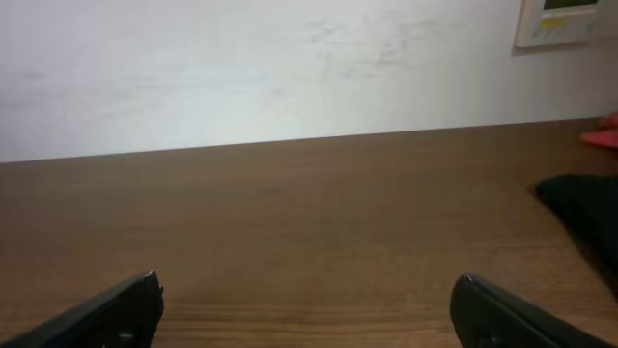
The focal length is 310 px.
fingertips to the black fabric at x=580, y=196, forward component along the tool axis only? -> 23.7 centimeters
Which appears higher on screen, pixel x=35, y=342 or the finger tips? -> the finger tips
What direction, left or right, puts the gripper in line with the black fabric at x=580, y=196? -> right
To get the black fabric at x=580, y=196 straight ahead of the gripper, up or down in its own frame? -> down
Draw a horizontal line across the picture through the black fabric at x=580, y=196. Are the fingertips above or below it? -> below
